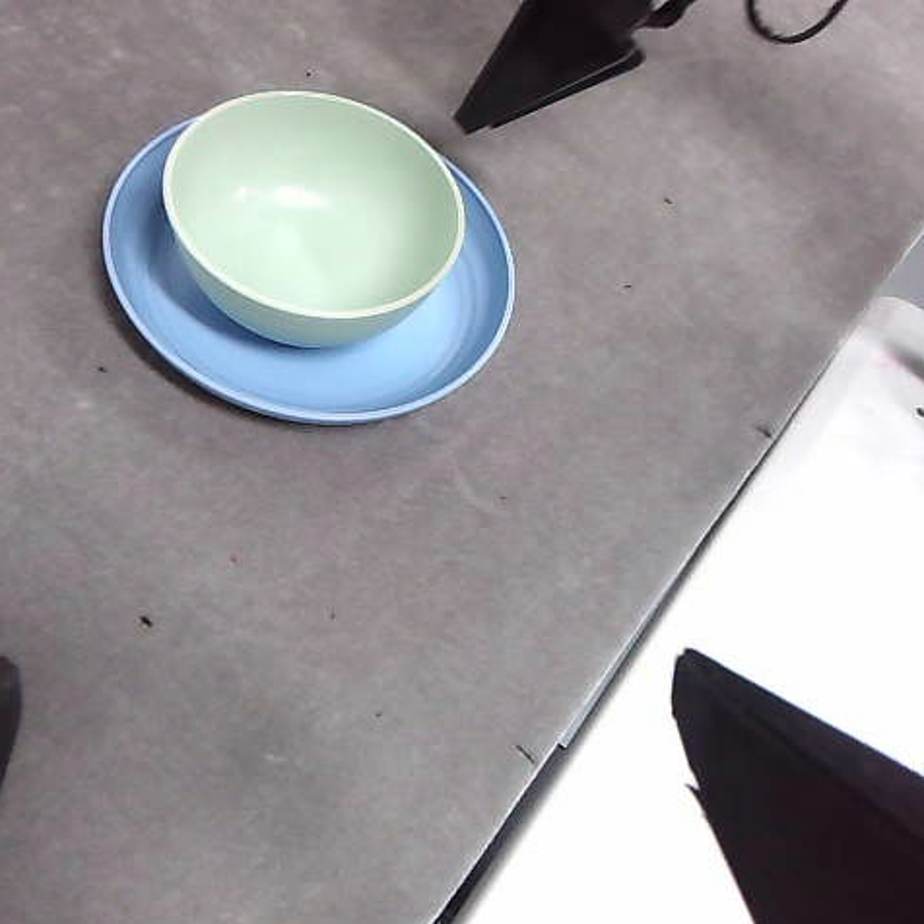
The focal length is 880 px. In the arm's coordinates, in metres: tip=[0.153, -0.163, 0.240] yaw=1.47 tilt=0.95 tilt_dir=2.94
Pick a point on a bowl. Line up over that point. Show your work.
Bowl: pixel (317, 214)
Going straight down, the gripper lands at: (274, 902)
Gap right in the image ≈ 0.009 m
Gap up in the image ≈ 0.323 m
Image right, in the arm's axes = (cos(yaw), sin(yaw)) = (cos(1.47), sin(1.47)) = (0.101, 0.995)
Image up, in the arm's axes = (-sin(yaw), cos(yaw)) = (-0.995, 0.101)
Move = gap right * image right + gap up * image up = 0.009 * (0.101, 0.995) + 0.323 * (-0.995, 0.101) = (-0.320, 0.042) m
New position = tip + move = (0.153, -0.163) + (-0.320, 0.042) = (-0.167, -0.121) m
Length of the move = sqrt((-0.320)^2 + 0.042^2) = 0.323 m
Lined up before the move (within 0.02 m)? 0.323 >= 0.02, so no
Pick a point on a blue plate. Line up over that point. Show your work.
Blue plate: pixel (381, 377)
Going straight down, the gripper lands at: (274, 902)
Gap right in the image ≈ 0.041 m
Gap up in the image ≈ 0.222 m
Image right, in the arm's axes = (cos(yaw), sin(yaw)) = (cos(1.47), sin(1.47)) = (0.101, 0.995)
Image up, in the arm's axes = (-sin(yaw), cos(yaw)) = (-0.995, 0.101)
Move = gap right * image right + gap up * image up = 0.041 * (0.101, 0.995) + 0.222 * (-0.995, 0.101) = (-0.217, 0.063) m
New position = tip + move = (0.153, -0.163) + (-0.217, 0.063) = (-0.064, -0.100) m
Length of the move = sqrt((-0.217)^2 + 0.063^2) = 0.226 m
Lined up before the move (within 0.02 m)? 0.226 >= 0.02, so no
